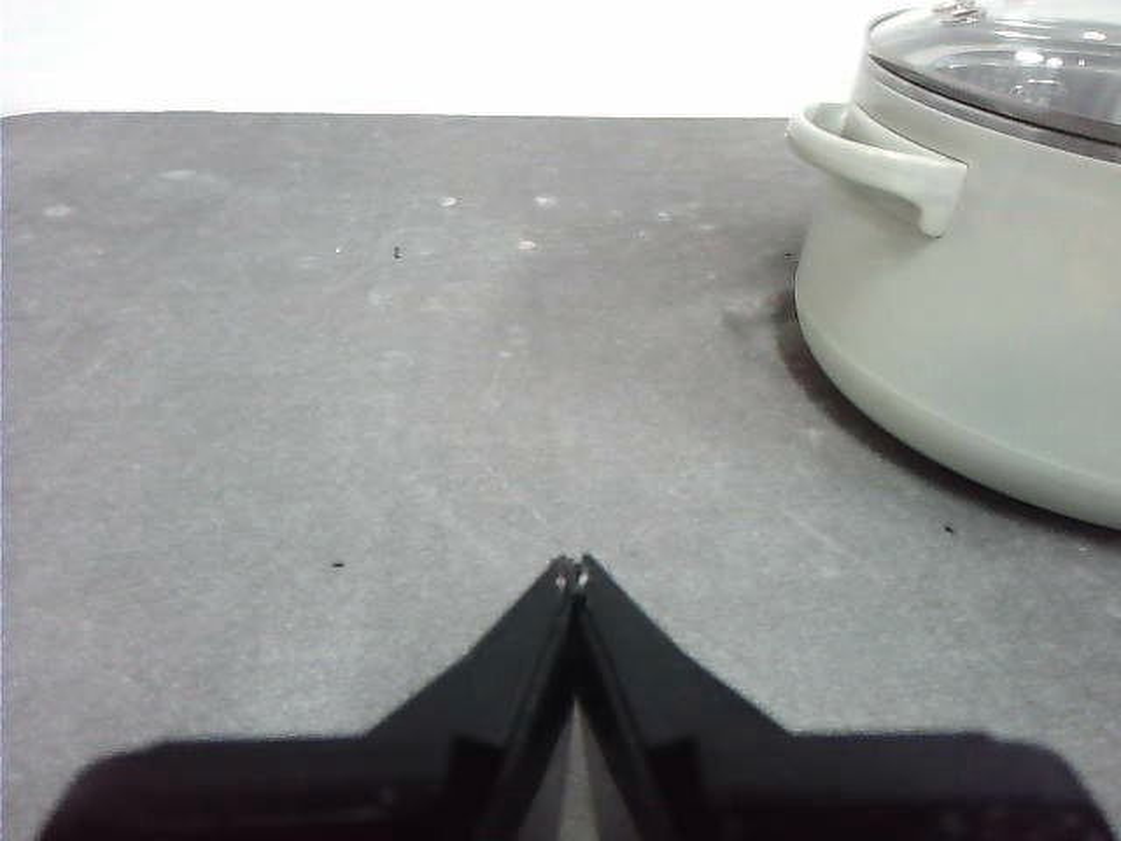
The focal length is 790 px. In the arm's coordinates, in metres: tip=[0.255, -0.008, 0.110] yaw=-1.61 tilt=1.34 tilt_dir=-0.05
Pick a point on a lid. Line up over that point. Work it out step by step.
Lid: at (1037, 62)
Where the gripper would land: below the image
Error right in the image ≈ 0.204 m
Error up in the image ≈ 0.289 m
Image right, in the arm's axes = (cos(yaw), sin(yaw)) = (cos(-1.61), sin(-1.61)) = (-0.039, -0.999)
Image up, in the arm's axes = (-sin(yaw), cos(yaw)) = (0.999, -0.039)
Move = error right * image right + error up * image up = 0.204 * (-0.039, -0.999) + 0.289 * (0.999, -0.039) = (0.281, -0.215) m
Goal = tip + move = (0.255, -0.008) + (0.281, -0.215) = (0.536, -0.223) m
Distance to move = sqrt(0.281^2 + (-0.215)^2) = 0.354 m
Lined up before the move (within 0.02 m)? 0.354 >= 0.02, so no
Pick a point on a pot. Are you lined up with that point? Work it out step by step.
Pot: at (958, 281)
Where the gripper would land: below the image
Error right in the image ≈ 0.127 m
Error up in the image ≈ 0.150 m
Image right, in the arm's axes = (cos(yaw), sin(yaw)) = (cos(-1.61), sin(-1.61)) = (-0.039, -0.999)
Image up, in the arm's axes = (-sin(yaw), cos(yaw)) = (0.999, -0.039)
Move = error right * image right + error up * image up = 0.127 * (-0.039, -0.999) + 0.150 * (0.999, -0.039) = (0.145, -0.133) m
Goal = tip + move = (0.255, -0.008) + (0.145, -0.133) = (0.400, -0.141) m
Distance to move = sqrt(0.145^2 + (-0.133)^2) = 0.197 m
Lined up (within 0.02 m)? 0.197 >= 0.02, so no
